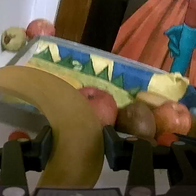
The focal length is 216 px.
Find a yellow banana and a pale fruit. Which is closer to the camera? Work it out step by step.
Yellow banana: pixel (63, 108), depth ≈ 15.0 cm
Pale fruit: pixel (12, 39), depth ≈ 41.6 cm
Compare the depths: 15.0 < 41.6
Answer: yellow banana
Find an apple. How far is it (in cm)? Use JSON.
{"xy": [40, 27], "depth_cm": 47.8}
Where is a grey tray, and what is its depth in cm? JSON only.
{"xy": [14, 113], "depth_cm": 25.2}
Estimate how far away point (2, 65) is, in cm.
39.0
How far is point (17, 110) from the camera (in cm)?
25.0
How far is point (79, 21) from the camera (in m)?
0.54
